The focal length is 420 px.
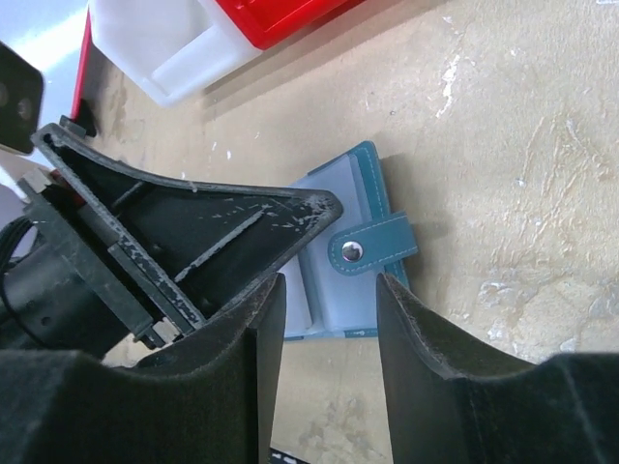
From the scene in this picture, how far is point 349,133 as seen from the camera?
0.827ft

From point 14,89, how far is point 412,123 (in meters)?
0.190

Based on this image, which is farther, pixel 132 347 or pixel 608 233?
pixel 132 347

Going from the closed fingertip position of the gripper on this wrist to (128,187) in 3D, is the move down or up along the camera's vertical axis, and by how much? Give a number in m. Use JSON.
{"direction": "up", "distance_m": 0.036}

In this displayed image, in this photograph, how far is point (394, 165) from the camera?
23.1cm

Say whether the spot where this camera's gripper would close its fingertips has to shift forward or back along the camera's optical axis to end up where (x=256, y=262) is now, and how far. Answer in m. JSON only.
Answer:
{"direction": "forward", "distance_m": 0.035}

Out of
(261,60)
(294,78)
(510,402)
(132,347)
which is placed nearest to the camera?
(510,402)

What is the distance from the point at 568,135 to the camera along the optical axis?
170mm

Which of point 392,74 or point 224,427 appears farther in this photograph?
point 392,74

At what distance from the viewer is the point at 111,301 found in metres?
0.170

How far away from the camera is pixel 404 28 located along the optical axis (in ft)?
0.729

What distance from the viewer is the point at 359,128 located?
0.809ft

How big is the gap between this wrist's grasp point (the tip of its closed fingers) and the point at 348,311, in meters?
0.099

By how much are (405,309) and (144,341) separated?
115mm

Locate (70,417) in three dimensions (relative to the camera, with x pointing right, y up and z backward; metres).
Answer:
(-0.019, -0.015, -0.034)

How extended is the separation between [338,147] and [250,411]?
0.197m

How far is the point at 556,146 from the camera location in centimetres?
17.4

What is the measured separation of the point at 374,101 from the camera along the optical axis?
238 millimetres

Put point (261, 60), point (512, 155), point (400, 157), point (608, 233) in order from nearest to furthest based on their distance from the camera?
point (608, 233) → point (512, 155) → point (400, 157) → point (261, 60)

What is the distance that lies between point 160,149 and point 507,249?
0.337 m

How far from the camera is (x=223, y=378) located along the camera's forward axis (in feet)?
0.216

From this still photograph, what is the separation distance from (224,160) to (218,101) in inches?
1.89

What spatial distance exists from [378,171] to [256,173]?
124 millimetres

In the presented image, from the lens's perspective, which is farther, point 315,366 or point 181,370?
point 315,366

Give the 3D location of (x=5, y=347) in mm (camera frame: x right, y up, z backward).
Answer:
(-124, -47, -177)

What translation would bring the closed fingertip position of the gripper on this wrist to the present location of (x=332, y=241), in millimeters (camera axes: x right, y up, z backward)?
(4, 13, -52)

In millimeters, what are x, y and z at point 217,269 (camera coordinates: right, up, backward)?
(-39, -16, -181)
